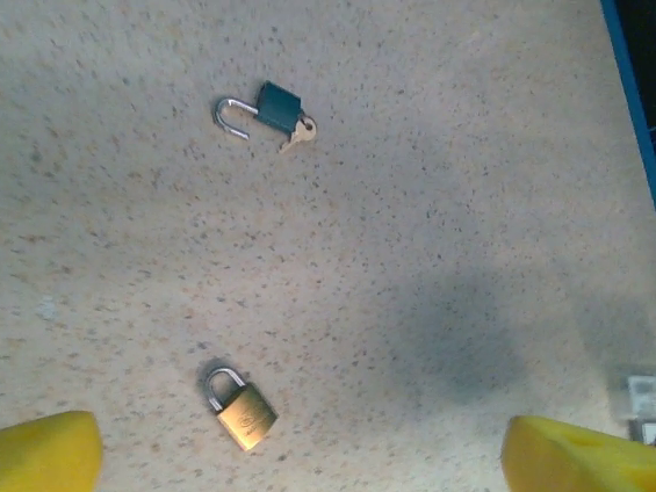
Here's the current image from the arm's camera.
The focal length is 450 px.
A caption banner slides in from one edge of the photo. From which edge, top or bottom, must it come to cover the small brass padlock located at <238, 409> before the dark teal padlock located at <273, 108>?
bottom

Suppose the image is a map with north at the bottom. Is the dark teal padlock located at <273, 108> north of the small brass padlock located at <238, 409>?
no

